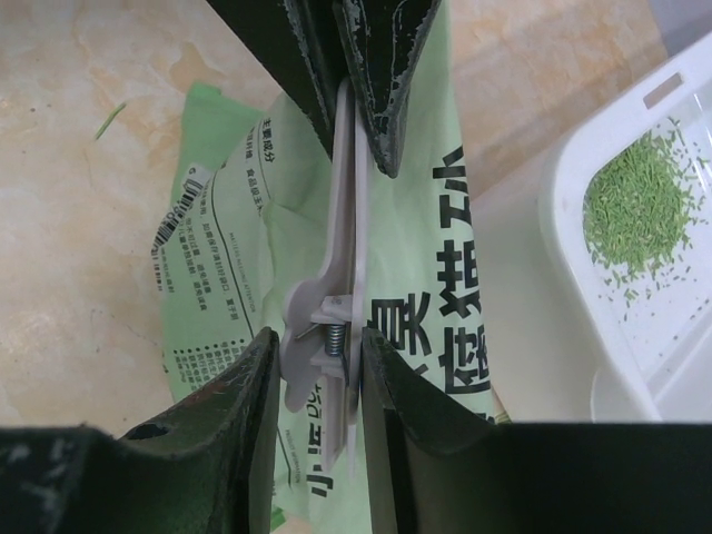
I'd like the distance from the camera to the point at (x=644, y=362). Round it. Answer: It's roughly 45 cm from the lens.
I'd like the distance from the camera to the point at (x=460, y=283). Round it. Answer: It's roughly 17 cm from the lens.
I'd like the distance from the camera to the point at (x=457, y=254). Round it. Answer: It's roughly 17 cm from the lens.
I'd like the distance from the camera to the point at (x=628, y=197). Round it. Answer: It's roughly 44 cm from the lens.
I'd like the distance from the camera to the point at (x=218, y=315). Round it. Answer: It's roughly 21 cm from the lens.
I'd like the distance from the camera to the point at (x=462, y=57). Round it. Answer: It's roughly 38 cm from the lens.
